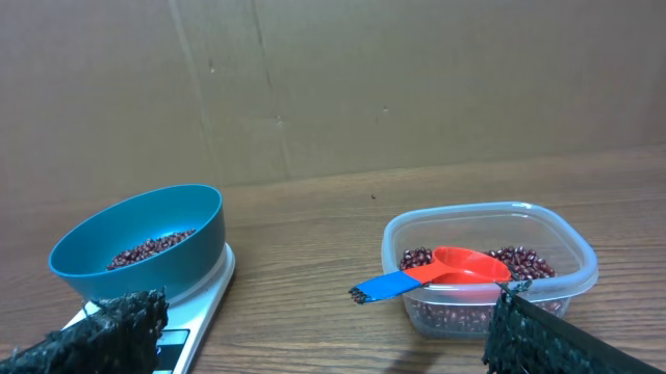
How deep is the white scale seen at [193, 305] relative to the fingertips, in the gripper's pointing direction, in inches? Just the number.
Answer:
7
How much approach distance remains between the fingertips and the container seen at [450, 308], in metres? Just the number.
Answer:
0.12
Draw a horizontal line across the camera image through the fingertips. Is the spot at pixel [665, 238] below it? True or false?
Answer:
False
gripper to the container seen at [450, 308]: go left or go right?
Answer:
right
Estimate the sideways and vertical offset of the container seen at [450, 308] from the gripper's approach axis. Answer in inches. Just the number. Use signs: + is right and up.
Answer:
4, -5
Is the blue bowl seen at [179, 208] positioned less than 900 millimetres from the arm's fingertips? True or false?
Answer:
True
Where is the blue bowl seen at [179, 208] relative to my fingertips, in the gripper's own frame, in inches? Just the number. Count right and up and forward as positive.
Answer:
-8, -5, 12
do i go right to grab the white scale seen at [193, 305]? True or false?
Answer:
False
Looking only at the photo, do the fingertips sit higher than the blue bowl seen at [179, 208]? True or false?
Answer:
False
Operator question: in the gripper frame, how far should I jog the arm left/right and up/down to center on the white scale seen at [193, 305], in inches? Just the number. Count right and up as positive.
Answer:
-6, -7
